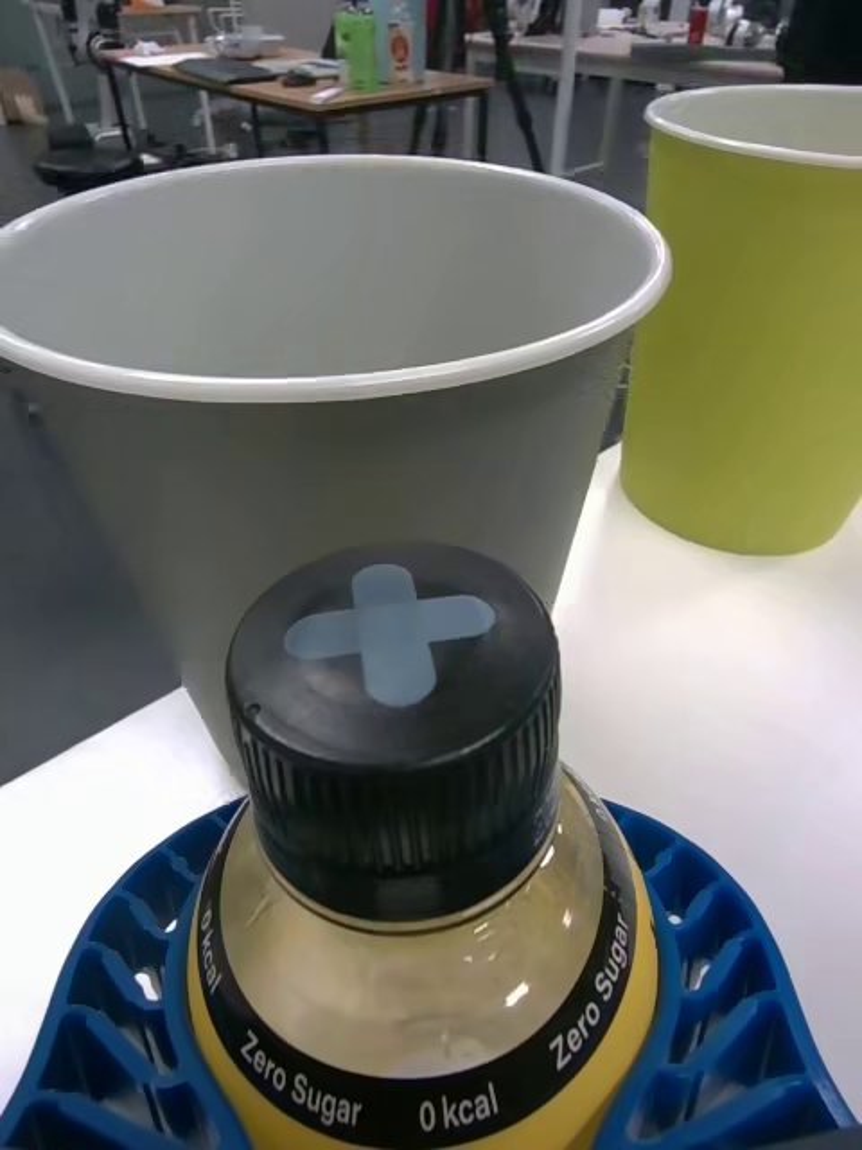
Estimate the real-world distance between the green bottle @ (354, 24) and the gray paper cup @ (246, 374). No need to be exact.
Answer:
2126 millimeters
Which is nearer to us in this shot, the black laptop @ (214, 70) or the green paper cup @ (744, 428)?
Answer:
the green paper cup
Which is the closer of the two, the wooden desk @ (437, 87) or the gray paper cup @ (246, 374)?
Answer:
the gray paper cup
